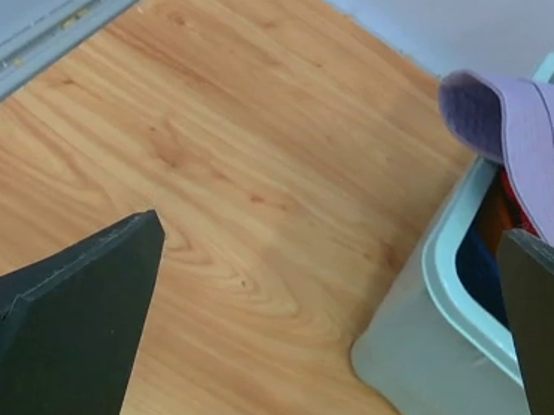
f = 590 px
Estimate the camera's range to the point at 57,242. Measure in meters. Reply in plain English.
=> In this image, the depth of the point at 57,242 is roughly 0.367 metres.
checking depth order, the point at 423,275 or the point at 48,96 nearer the camera? Reply in plain English.
=> In the comparison between the point at 423,275 and the point at 48,96, the closer to the camera is the point at 423,275.
Which is farther from the spot the photo was taken from, the point at 321,206 or the point at 29,170? Reply in plain English.
=> Between the point at 29,170 and the point at 321,206, the one that lies farther from the camera is the point at 321,206.
Seen from the camera, which is farther off, the point at 487,335 or the point at 360,330? Reply in plain English.
=> Of the point at 487,335 and the point at 360,330, the camera is farther from the point at 360,330.
The point at 29,170 and the point at 423,275: distance (meters)? Reply in plain English.
=> Between the point at 29,170 and the point at 423,275, the distance is 0.255 metres.
Give an estimate of the distance between the point at 48,96 and the point at 487,335. Measure in meters. Reply in plain English.
=> The point at 48,96 and the point at 487,335 sit about 0.328 metres from each other.
